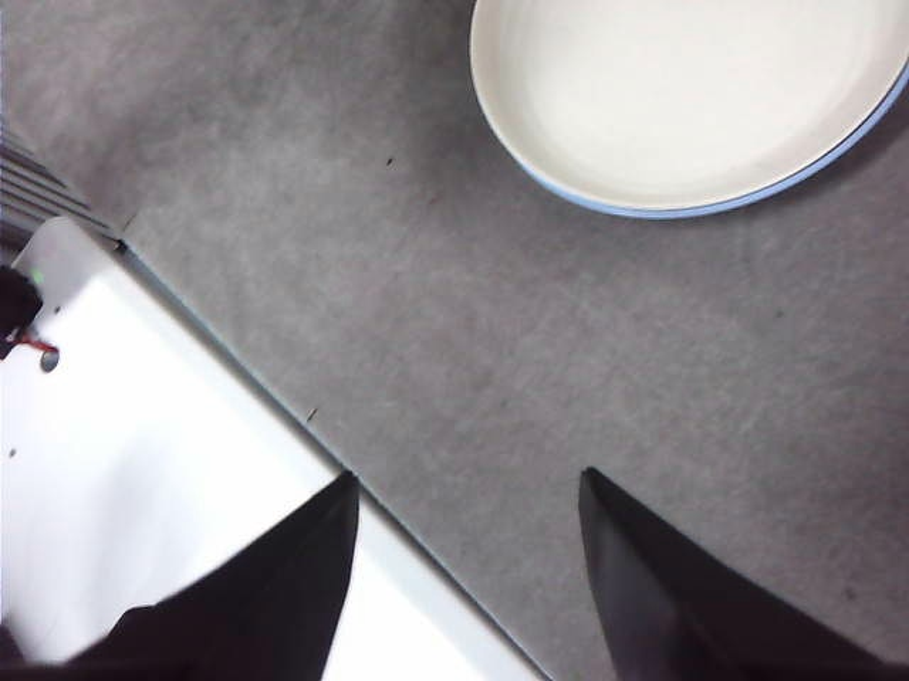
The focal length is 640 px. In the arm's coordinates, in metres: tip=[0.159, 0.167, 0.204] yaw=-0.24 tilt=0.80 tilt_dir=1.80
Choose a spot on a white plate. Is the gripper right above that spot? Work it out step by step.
White plate: pixel (645, 107)
Spot straight below the gripper: (640, 530)
Error right in the image: about 0.021 m
Error up in the image: about 0.204 m
Image right, in the arm's axes = (cos(yaw), sin(yaw)) = (cos(-0.24), sin(-0.24)) = (0.971, -0.238)
Image up, in the arm's axes = (-sin(yaw), cos(yaw)) = (0.238, 0.971)
Move = error right * image right + error up * image up = 0.021 * (0.971, -0.238) + 0.204 * (0.238, 0.971) = (0.069, 0.193) m
Target = tip + move = (0.159, 0.167) + (0.069, 0.193) = (0.228, 0.360) m
Distance to move = sqrt(0.069^2 + 0.193^2) = 0.205 m
Lined up (within 0.02 m)? 0.205 >= 0.02, so no
